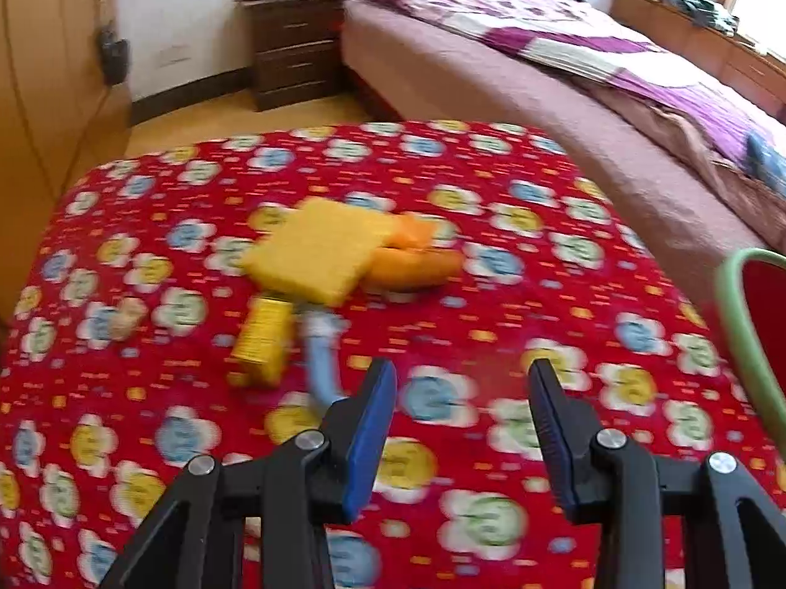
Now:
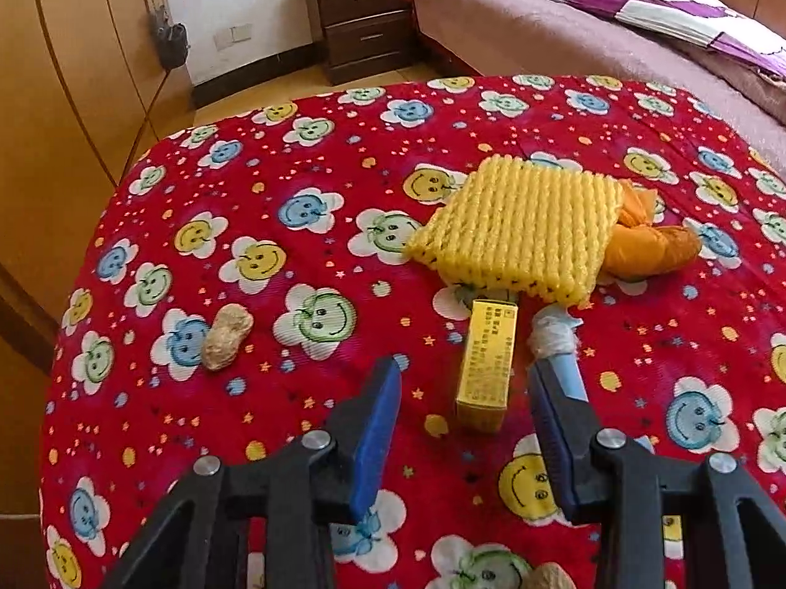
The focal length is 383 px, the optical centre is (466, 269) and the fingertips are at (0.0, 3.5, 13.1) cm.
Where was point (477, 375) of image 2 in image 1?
[249, 342]
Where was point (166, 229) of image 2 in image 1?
[93, 244]
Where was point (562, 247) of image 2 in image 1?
[326, 264]
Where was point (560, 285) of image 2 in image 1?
[317, 291]
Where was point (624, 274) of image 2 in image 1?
[389, 286]
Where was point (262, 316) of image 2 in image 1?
[150, 307]
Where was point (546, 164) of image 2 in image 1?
[362, 201]
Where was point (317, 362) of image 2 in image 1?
[177, 337]
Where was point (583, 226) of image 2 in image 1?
[345, 250]
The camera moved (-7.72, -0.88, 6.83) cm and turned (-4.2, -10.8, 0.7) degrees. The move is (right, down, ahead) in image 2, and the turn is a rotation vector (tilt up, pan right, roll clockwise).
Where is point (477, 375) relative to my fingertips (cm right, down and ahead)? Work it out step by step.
Match in image 1: (249, 342)
Lens distortion: too large to triangulate
Depth by eye ~ 11.7 cm
Right of the camera = (x - centre x) * depth / focal length = (477 - 466) * 11.7 / 383 = 0.3 cm
Down from the camera = (y - centre y) * depth / focal length = (375 - 269) * 11.7 / 383 = 3.2 cm
Offset = (right, down, depth) - fingertips = (0.3, 3.2, 11.7) - (0.0, 3.5, 13.1) = (0.3, -0.3, -1.4) cm
Would closing now pinch that exact spot? yes
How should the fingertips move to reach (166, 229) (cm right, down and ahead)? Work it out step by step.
Match in image 1: (93, 244)
Lens distortion: too large to triangulate
Depth by eye ~ 18.9 cm
Right of the camera ~ -19.3 cm
Down from the camera ~ -2.6 cm
Offset = (right, down, depth) - fingertips = (-19.3, -2.6, 18.9) - (0.0, 3.5, 13.1) = (-19.3, -6.1, 5.8) cm
Would closing now pinch that exact spot? no
